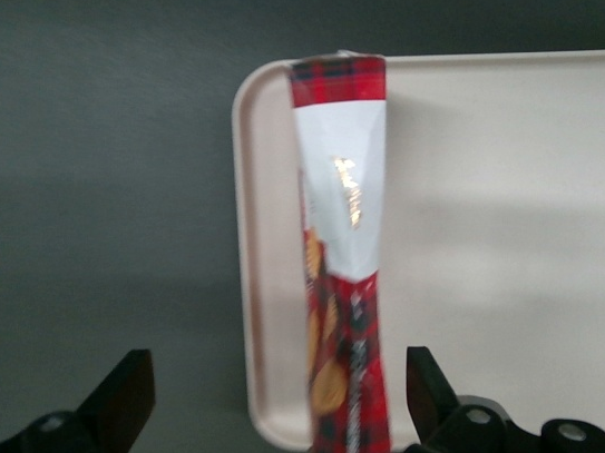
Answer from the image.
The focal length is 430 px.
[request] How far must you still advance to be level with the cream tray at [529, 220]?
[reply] around 12.2 cm
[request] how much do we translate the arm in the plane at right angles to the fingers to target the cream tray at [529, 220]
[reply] right 15.7 cm and up 2.8 cm
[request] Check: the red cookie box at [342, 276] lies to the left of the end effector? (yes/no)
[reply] no
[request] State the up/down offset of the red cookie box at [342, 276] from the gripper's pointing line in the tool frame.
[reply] up 3.6 cm
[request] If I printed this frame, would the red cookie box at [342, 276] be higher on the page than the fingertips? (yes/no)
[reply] yes
